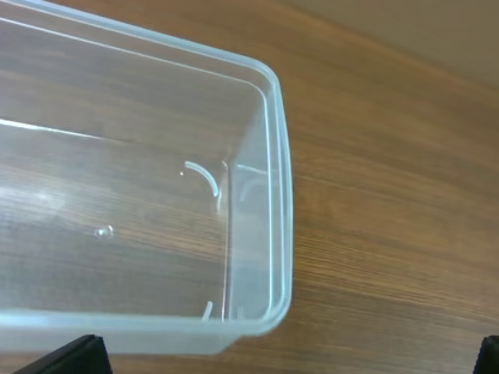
Find the left/right offset of the container seen at (101,187) relative to the tips of the gripper. In centimeters, please. Reply in plain English.

About 14 cm to the left, I think.

How far past the fingertips, in the pointing direction, is the container seen at (101,187)? In centimeters, please. Reply in plain English.

Around 19 cm forward.

